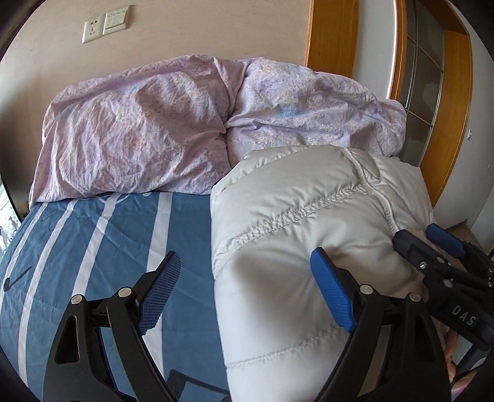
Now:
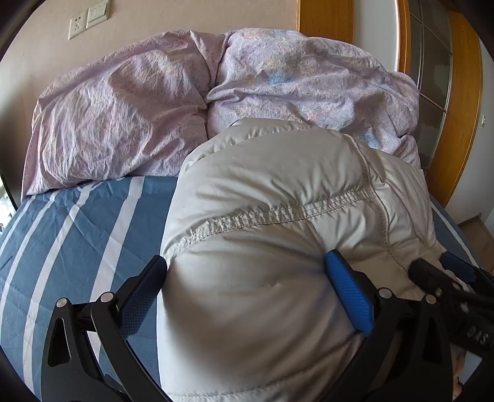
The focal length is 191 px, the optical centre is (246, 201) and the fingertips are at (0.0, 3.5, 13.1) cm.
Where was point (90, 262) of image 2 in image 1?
[135, 273]
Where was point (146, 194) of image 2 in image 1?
[176, 210]
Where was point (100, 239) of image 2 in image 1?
[140, 252]
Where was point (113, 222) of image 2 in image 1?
[149, 236]
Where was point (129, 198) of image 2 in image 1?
[160, 214]
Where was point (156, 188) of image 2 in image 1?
[185, 205]
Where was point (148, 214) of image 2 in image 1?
[184, 228]
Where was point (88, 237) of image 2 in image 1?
[125, 249]
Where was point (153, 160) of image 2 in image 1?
[181, 179]
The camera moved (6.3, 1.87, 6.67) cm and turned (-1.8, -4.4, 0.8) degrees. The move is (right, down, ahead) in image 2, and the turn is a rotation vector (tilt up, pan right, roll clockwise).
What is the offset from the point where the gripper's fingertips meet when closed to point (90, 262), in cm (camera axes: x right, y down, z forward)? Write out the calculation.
In image 1: (135, 273)
Lens distortion: too large to triangulate
Estimated depth ≈ 17.9 cm
Right of the camera ≈ -20.6 cm
Down from the camera ≈ 8.1 cm
From the fingertips = (right, down, depth) - fingertips = (-20.6, 8.1, 17.9) - (0.0, 3.5, 13.1) = (-20.6, 4.6, 4.8) cm
Would the fingertips close on that exact spot? no
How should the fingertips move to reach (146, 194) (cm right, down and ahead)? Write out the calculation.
In image 1: (176, 210)
Lens distortion: too large to triangulate
Estimated depth ≈ 28.9 cm
Right of the camera ≈ -16.7 cm
Down from the camera ≈ -1.1 cm
From the fingertips = (right, down, depth) - fingertips = (-16.7, -1.1, 28.9) - (0.0, 3.5, 13.1) = (-16.7, -4.6, 15.8) cm
Would the fingertips close on that exact spot? no
